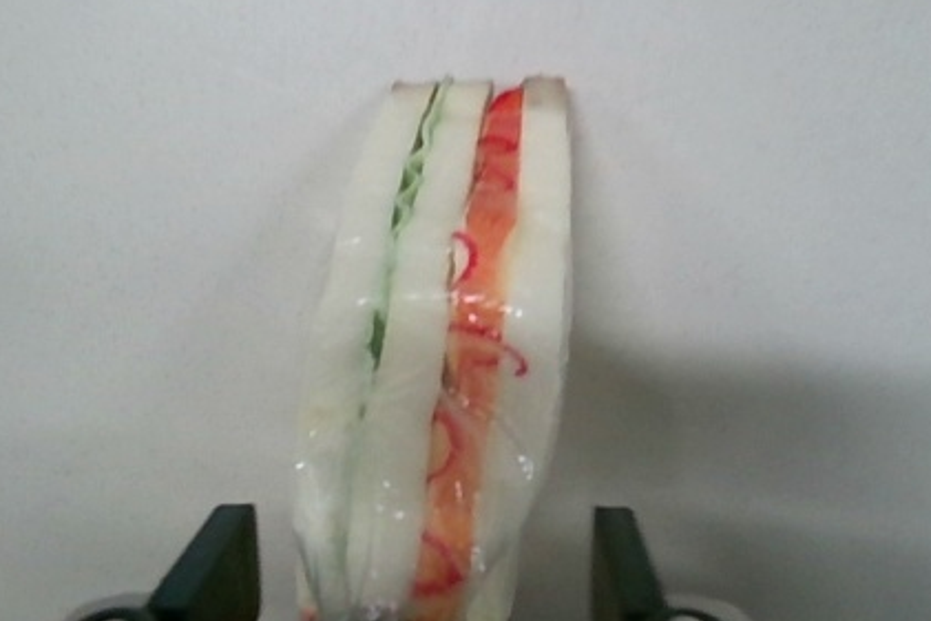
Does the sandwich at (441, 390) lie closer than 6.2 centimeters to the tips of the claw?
Yep.
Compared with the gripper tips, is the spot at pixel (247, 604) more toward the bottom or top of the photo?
Bottom.
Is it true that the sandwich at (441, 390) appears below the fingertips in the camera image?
Nope.
